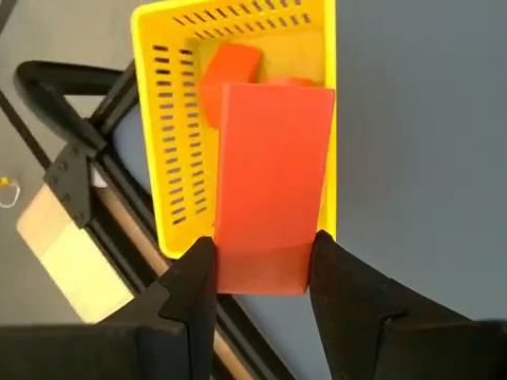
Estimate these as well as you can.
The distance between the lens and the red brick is 10 cm.
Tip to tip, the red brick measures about 6 cm.
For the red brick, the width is 3 cm.
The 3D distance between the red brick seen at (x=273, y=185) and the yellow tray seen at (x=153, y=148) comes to 14 cm.
